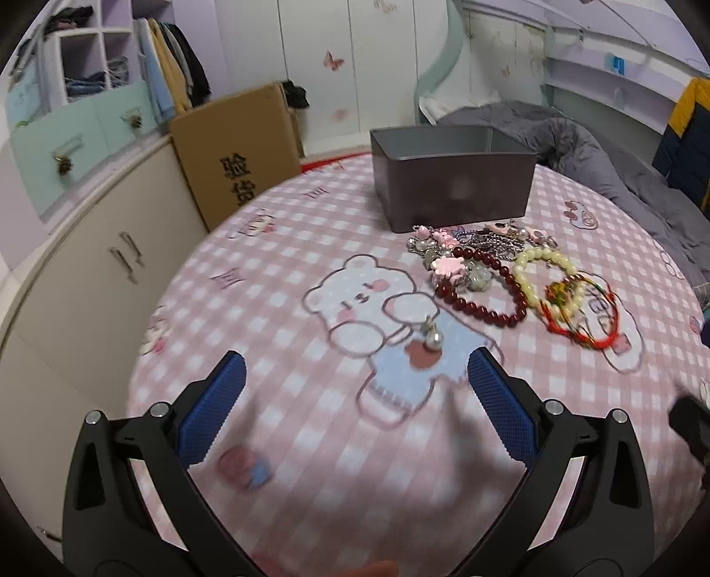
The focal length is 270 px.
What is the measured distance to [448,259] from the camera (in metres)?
0.18

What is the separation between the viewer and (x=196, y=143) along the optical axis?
0.81 metres

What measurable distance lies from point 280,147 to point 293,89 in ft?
1.63

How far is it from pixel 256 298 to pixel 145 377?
11.1cm

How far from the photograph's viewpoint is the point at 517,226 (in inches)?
8.89

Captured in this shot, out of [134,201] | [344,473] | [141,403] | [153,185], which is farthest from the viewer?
[153,185]

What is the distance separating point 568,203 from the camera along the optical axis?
9.72 inches

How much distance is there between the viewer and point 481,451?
103 millimetres

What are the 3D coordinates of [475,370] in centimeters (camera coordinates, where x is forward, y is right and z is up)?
(10.5, 5.1, -4.2)

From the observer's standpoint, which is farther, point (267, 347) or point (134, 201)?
point (134, 201)

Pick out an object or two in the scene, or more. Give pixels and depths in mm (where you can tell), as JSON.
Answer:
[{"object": "pale yellow-green bead bracelet", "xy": [548, 277]}, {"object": "dark red bead bracelet", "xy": [481, 289]}, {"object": "dark grey box", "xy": [451, 177], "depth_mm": 199}, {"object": "pink checked tablecloth", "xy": [310, 444], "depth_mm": 117}, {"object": "cardboard box", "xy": [239, 150], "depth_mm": 877}]

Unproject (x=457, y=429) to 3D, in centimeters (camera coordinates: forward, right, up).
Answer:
(11.4, 5.0, -7.7)

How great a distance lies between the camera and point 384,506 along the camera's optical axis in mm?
91

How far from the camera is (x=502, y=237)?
0.688ft

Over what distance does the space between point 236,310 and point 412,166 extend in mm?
168

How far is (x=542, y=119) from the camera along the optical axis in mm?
1126

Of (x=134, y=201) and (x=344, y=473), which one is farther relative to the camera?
(x=134, y=201)

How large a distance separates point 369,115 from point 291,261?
1.63 meters
